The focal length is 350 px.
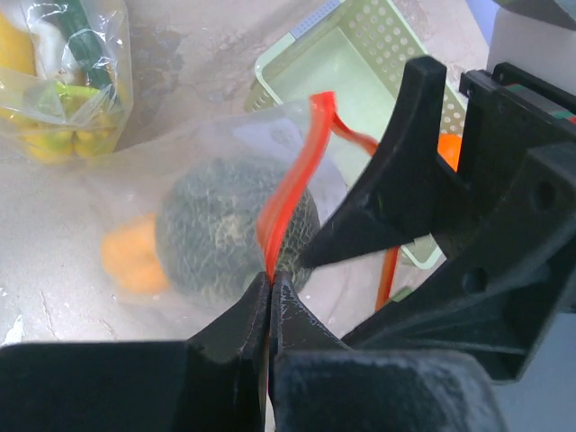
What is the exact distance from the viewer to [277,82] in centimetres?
43.6

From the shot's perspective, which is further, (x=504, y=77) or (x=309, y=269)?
(x=309, y=269)

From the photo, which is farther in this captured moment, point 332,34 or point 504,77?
point 332,34

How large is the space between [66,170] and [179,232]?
7.99 inches

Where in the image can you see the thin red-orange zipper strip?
(301, 153)

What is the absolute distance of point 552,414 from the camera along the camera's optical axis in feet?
1.880

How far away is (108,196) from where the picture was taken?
1.154 feet

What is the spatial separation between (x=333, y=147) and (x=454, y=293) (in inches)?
14.31

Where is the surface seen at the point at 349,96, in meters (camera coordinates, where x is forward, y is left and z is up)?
(0.477, -0.078, 0.167)

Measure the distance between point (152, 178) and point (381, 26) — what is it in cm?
33.4

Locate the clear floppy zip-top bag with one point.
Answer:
(226, 130)

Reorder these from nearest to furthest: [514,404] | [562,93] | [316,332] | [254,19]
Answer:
1. [316,332]
2. [562,93]
3. [254,19]
4. [514,404]

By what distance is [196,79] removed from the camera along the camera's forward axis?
1.305 feet

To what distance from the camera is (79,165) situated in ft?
1.129

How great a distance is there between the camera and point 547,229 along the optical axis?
9.0cm

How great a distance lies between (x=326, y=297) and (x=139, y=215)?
0.780ft

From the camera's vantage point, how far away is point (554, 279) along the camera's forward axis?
0.341 ft

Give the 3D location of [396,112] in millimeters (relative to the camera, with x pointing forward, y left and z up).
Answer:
(166, -49, 50)

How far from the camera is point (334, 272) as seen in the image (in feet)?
1.466
